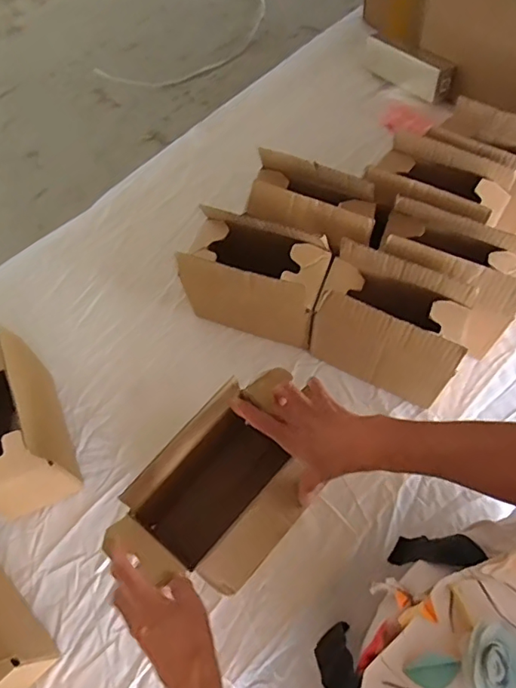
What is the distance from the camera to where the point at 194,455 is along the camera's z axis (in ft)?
2.135

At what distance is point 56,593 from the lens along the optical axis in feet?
2.018

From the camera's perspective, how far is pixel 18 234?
5.537 feet

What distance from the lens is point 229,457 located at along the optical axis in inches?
25.88

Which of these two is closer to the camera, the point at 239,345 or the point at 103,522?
the point at 103,522

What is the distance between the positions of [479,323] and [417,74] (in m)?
0.570

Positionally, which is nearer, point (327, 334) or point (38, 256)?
point (327, 334)

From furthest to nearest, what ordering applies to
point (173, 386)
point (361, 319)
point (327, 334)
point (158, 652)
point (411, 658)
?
point (173, 386) > point (327, 334) > point (361, 319) > point (158, 652) > point (411, 658)

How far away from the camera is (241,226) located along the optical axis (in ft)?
2.188

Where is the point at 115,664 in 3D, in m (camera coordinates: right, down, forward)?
(-0.160, 0.362, 0.580)

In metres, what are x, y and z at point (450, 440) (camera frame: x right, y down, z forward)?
(0.153, 0.077, 0.408)

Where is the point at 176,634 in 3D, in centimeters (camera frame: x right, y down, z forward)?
(-6.4, 22.8, 40.4)

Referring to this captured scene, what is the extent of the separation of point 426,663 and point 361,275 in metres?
0.479

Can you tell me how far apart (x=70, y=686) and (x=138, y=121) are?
6.936 ft

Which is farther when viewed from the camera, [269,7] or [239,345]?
[269,7]

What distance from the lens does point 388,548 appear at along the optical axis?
24.39 inches

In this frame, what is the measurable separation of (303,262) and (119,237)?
329 mm

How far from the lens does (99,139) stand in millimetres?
2148

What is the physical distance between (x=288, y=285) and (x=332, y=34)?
2.371 ft

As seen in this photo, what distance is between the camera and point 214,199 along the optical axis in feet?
2.852

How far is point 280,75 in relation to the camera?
1.070 meters

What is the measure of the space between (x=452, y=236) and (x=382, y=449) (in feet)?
1.171

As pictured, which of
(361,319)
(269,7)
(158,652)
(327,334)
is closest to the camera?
(158,652)
